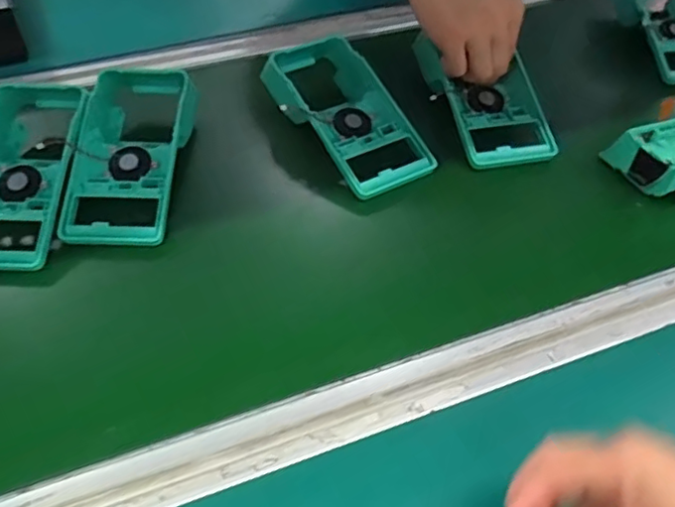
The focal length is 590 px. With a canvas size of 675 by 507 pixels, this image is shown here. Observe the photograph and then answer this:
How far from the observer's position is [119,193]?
1.541 ft

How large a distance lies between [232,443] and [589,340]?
9.46 inches

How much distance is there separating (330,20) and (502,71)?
0.765ft

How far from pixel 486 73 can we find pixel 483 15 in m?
0.05

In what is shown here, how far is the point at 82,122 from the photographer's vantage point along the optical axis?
0.49 m

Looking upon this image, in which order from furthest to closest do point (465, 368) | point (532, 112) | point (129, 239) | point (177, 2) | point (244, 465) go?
1. point (177, 2)
2. point (532, 112)
3. point (129, 239)
4. point (465, 368)
5. point (244, 465)

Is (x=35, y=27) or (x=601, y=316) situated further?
(x=35, y=27)

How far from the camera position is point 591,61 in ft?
2.27

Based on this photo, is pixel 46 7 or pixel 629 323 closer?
pixel 629 323

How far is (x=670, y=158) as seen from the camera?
0.48 m

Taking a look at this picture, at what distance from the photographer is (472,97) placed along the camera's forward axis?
0.57m

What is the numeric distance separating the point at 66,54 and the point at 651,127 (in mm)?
707

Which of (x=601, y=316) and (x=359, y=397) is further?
(x=601, y=316)

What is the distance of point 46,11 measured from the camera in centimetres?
76.4

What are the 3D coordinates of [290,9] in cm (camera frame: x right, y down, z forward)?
(-6.7, -34.5, 83.8)

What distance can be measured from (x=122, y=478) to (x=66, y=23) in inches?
26.20

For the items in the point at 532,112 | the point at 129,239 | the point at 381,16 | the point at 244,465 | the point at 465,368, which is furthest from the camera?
the point at 381,16

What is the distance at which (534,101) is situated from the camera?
556 millimetres

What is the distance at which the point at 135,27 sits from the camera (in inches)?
32.11

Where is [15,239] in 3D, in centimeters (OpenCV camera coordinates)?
(-25.6, -1.1, 46.4)

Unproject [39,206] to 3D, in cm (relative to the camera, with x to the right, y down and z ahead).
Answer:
(-23.3, -3.6, 45.8)

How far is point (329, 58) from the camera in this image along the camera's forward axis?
0.60 meters
